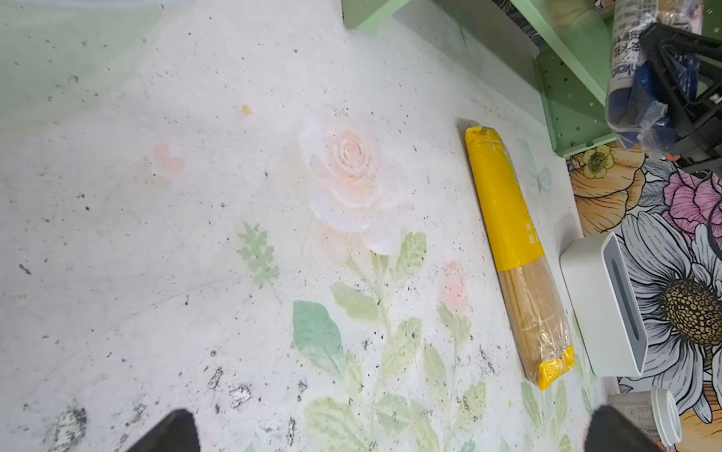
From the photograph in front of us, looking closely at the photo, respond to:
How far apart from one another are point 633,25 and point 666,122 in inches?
2.84

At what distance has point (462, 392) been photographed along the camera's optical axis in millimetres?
340

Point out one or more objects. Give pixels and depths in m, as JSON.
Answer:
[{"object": "white-capped container", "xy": [664, 414], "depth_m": 0.531}, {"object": "white-grey box", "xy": [603, 306], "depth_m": 0.542}, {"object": "yellow pack", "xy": [518, 256], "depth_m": 0.416}]

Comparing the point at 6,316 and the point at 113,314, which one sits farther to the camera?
the point at 113,314

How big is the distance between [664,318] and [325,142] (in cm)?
69.0

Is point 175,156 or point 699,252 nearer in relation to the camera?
point 175,156

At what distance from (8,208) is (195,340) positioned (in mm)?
88

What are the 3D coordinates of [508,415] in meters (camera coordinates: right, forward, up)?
(0.143, 0.383, -0.170)

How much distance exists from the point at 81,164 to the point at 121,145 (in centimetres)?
1.9

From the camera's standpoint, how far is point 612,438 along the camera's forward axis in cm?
8.5

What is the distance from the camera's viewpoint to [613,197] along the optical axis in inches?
28.19

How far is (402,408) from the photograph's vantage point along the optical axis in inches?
11.33

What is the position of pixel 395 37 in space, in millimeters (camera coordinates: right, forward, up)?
(36, 388, 176)

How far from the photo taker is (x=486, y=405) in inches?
14.22

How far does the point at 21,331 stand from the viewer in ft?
0.530

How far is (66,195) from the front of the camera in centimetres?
17.9

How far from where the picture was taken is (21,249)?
0.166m

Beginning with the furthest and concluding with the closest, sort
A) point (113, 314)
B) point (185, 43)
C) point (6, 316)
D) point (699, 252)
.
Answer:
point (699, 252) → point (185, 43) → point (113, 314) → point (6, 316)
